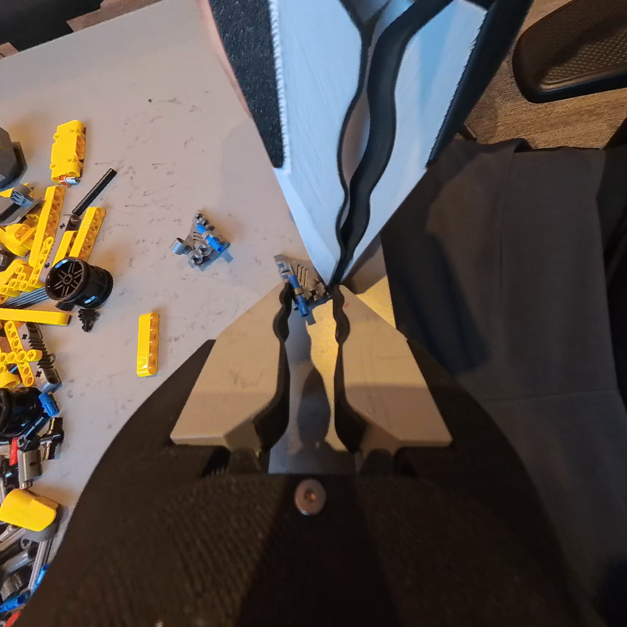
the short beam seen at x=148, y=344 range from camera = 0.161 m
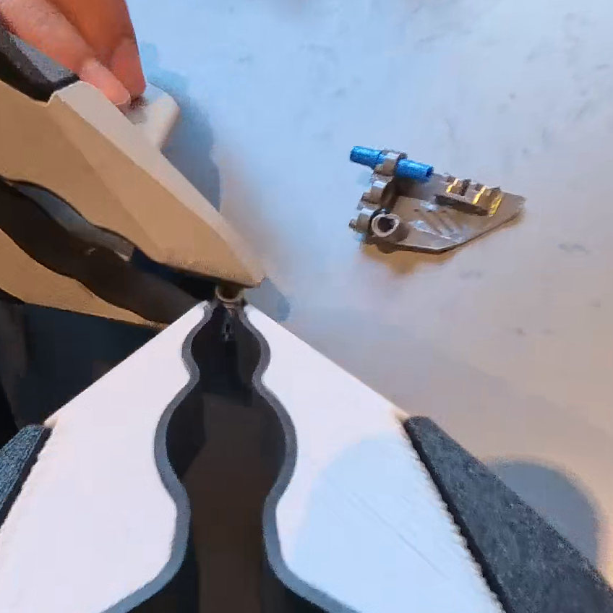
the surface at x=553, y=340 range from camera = 0.150 m
